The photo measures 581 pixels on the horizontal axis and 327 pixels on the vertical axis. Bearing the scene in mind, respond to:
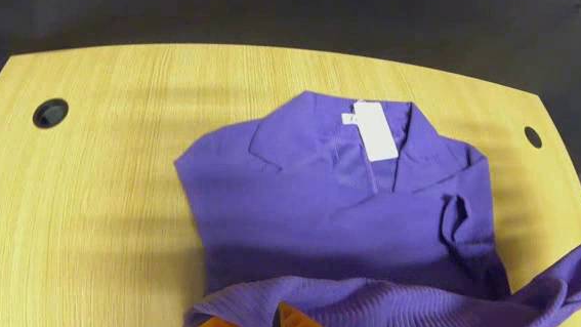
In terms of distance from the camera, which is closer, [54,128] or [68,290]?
[68,290]

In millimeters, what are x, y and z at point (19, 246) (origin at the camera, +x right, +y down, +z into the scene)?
(-306, 104, 268)

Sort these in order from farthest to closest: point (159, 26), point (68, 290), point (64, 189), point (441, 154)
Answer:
point (441, 154), point (159, 26), point (64, 189), point (68, 290)

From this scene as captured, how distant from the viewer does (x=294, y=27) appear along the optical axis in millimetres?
436

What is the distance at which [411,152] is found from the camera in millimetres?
441

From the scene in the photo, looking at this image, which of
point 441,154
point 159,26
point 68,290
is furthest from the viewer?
point 441,154

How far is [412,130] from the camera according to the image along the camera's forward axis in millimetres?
462

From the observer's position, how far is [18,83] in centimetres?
37.4

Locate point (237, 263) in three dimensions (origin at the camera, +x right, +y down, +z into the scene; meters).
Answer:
(-0.054, 0.117, 0.319)

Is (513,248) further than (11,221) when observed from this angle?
Yes

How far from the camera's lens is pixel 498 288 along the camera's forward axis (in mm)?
349

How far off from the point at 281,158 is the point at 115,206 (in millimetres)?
206

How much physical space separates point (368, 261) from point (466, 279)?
148 mm

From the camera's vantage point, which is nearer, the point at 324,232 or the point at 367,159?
the point at 324,232

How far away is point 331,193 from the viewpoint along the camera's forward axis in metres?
0.385

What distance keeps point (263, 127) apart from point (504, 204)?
1.323 feet

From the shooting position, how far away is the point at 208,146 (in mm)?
386

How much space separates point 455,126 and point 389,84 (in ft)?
0.453

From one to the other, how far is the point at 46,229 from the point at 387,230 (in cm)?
40.0

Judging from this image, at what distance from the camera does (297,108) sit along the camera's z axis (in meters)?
0.434

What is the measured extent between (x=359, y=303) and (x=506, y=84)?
0.716 metres

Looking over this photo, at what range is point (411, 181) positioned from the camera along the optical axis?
1.365ft

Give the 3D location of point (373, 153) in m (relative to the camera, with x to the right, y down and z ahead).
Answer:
(0.112, -0.016, 0.431)
